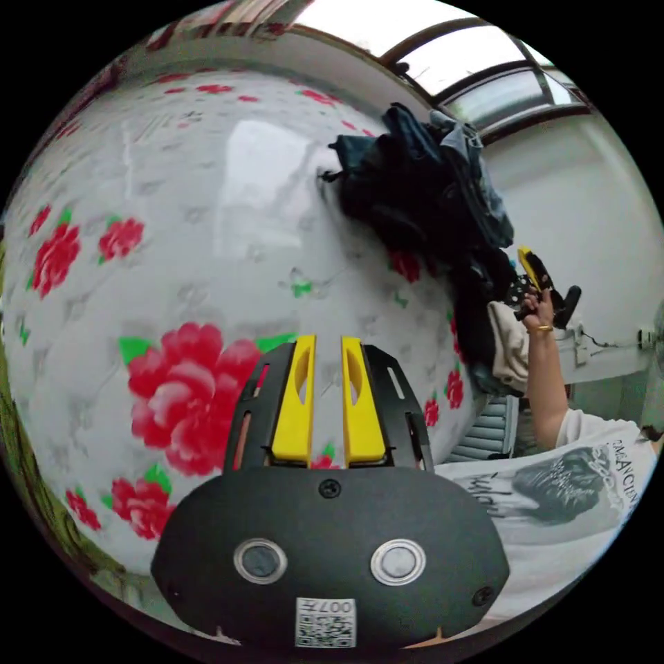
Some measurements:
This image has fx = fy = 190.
> In terms of distance to the camera, which is greater: point 418,290 or point 230,255? Answer in a sentence.
In this photo, of point 418,290 and point 230,255, the more distant one is point 418,290.
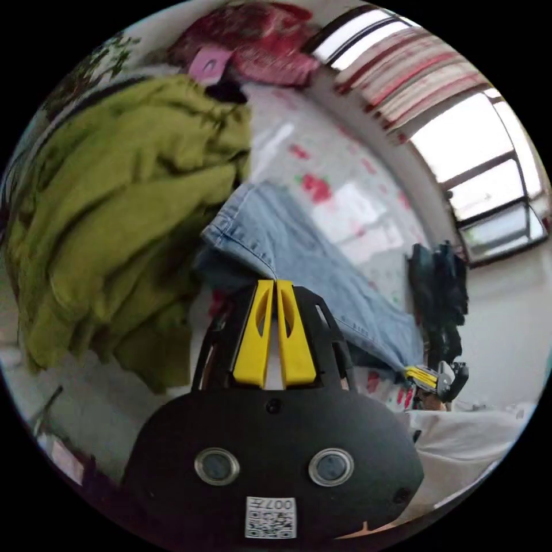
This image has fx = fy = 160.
> In terms of distance to the camera, which is greater: point 392,252 or point 340,198? Answer in a sentence.
In this photo, of point 392,252 and point 340,198, the more distant one is point 392,252.
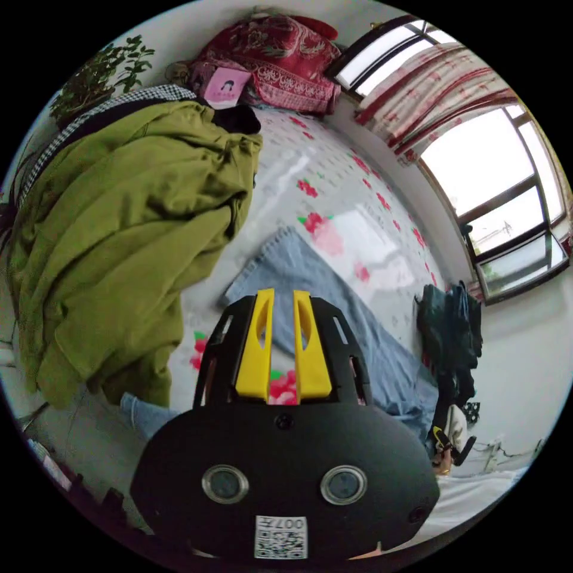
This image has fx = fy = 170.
> In terms of distance to the camera, which is greater: point 432,249 or point 290,260? Answer in a sentence.
In this photo, of point 432,249 and point 290,260, the more distant one is point 432,249.
